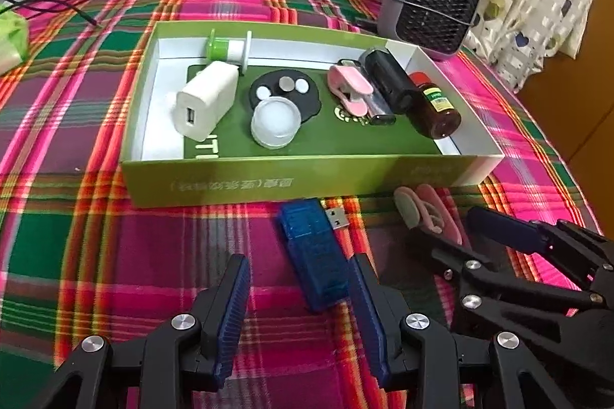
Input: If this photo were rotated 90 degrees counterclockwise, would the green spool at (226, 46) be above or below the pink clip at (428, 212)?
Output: Below.
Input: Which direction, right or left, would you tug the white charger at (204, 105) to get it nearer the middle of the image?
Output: Right.
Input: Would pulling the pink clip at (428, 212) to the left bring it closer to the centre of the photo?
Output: Yes.
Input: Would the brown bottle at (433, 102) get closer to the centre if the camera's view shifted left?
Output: No.
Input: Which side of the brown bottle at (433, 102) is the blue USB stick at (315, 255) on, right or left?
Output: Left.
